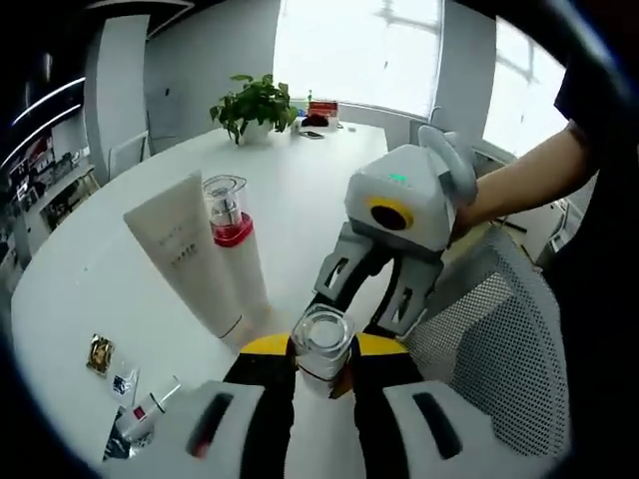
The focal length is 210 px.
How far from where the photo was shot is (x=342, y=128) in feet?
4.308

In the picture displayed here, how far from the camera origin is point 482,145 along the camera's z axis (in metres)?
1.716

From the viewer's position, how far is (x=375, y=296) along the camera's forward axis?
0.283m

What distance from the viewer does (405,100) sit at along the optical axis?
1.756 meters

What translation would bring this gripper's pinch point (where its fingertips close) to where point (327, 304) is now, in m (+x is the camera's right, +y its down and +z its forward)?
(0.005, 0.000, 0.033)

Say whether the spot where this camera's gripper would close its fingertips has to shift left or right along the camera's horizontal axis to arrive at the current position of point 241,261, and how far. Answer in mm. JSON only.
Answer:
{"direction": "left", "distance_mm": 73}

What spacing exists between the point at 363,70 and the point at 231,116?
5.645 ft

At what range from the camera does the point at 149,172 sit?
0.613 m

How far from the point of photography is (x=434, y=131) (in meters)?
0.112

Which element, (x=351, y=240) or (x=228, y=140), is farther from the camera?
(x=228, y=140)

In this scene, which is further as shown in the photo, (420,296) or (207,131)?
(207,131)

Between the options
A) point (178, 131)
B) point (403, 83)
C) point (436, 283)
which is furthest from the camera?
point (178, 131)

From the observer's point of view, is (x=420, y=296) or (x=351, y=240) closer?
(x=420, y=296)

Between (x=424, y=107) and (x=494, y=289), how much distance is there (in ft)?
7.664

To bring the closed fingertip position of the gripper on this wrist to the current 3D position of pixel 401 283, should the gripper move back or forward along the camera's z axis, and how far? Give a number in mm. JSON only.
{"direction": "forward", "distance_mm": 20}

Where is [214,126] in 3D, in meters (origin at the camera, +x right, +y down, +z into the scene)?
(-1.435, -1.465, 2.193)

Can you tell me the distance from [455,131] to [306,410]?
2.511 m

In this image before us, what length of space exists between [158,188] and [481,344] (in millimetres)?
814

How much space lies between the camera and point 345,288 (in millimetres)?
160

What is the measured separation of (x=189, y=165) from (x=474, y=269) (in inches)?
34.37

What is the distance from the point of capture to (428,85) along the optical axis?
62.28 inches

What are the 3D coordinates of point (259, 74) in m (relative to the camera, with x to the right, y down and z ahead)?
(-0.737, -1.857, 1.764)

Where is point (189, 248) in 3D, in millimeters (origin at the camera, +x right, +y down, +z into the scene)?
(-94, 7, 125)

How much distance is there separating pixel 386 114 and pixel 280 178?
74.34 inches

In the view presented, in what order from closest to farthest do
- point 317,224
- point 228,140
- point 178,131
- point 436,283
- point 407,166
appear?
point 407,166 → point 436,283 → point 317,224 → point 228,140 → point 178,131

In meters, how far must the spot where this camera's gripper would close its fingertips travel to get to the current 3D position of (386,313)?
0.049

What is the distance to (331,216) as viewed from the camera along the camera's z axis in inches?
16.99
